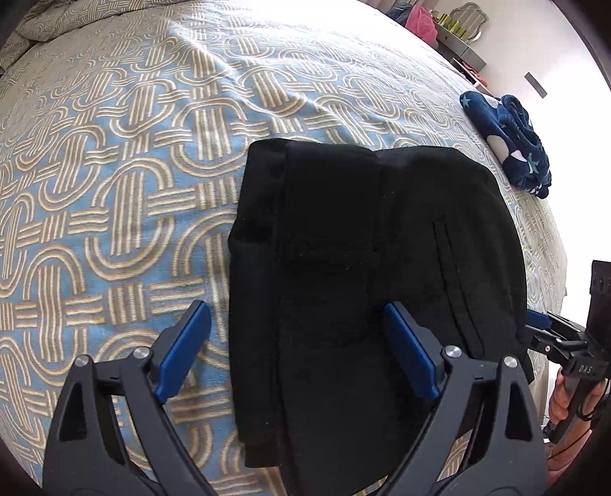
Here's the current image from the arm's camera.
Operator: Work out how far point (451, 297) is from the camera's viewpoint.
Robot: 13.0 centimeters
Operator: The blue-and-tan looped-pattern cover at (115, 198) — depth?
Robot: 10.8 centimeters
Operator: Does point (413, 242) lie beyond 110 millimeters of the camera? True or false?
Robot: true
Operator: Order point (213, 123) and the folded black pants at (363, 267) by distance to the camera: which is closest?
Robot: the folded black pants at (363, 267)
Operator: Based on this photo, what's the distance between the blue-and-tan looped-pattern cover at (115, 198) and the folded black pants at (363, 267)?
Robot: 15.1 centimeters
